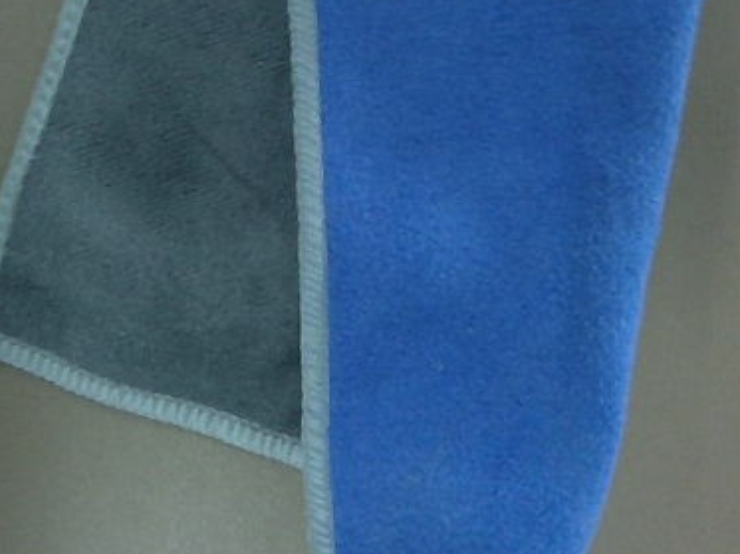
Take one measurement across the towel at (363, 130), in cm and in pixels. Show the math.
Actual size ~ 15.1 cm
Endpoints: (42, 71), (665, 187)
Size in pixels = sqrt((665 - 42)**2 + (187 - 71)**2) = 634 px
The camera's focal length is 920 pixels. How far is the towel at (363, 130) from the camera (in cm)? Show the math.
Distance from the camera = focal length * actual size / size in pixels = 920 * 15.1 / 634 = 21.9 cm
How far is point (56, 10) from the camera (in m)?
0.224
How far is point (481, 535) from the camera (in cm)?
21.0
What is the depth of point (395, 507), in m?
0.215
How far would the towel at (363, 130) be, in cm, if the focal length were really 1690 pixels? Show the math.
Distance from the camera = focal length * actual size / size in pixels = 1690 * 15.1 / 634 = 40.3 cm
